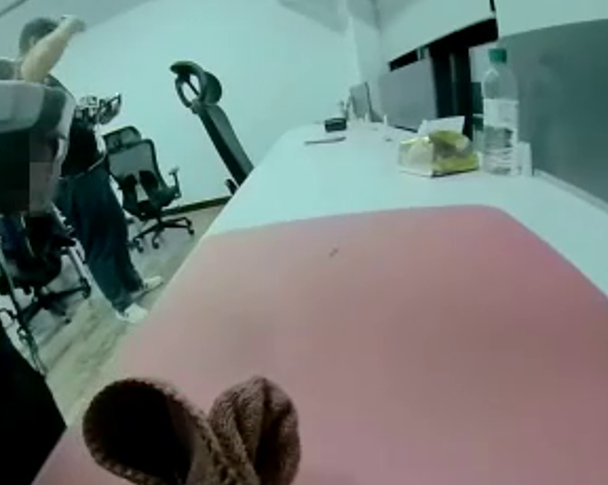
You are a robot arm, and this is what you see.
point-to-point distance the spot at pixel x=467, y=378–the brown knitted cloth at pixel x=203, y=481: 16 cm
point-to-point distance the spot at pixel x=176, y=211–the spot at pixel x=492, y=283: 384 cm
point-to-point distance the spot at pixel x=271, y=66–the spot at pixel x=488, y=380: 341 cm
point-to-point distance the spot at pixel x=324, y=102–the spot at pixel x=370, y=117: 115 cm
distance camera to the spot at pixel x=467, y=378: 17 cm
